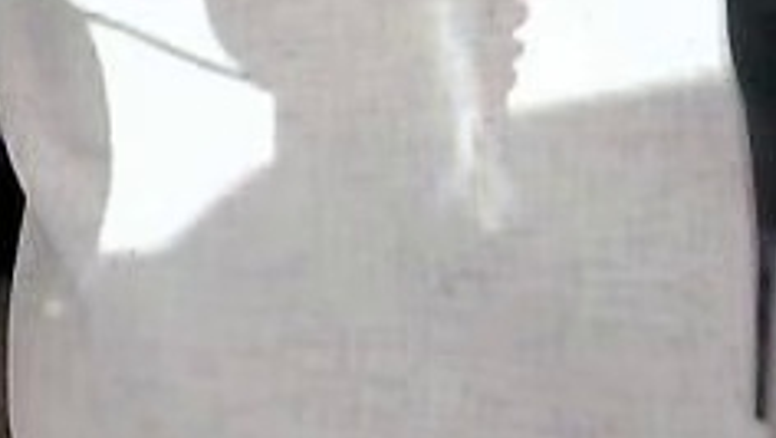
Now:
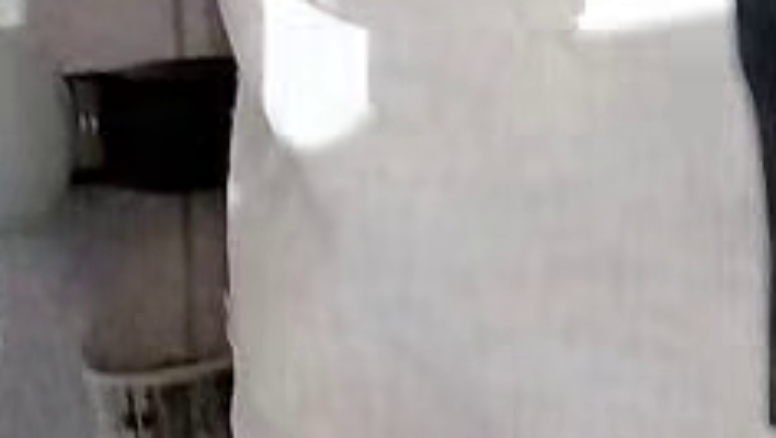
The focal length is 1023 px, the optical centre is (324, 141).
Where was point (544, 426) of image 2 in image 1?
out of view
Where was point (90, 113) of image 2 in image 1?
out of view
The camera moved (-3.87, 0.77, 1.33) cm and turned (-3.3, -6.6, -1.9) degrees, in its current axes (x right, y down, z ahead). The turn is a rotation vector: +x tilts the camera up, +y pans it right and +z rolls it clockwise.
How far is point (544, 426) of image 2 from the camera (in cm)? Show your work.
In image 1: out of view, so can't triangulate
Depth by eye ≈ 26.2 cm
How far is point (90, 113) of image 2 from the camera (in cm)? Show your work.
In image 1: out of view, so can't triangulate
Depth by eye ≈ 49.9 cm
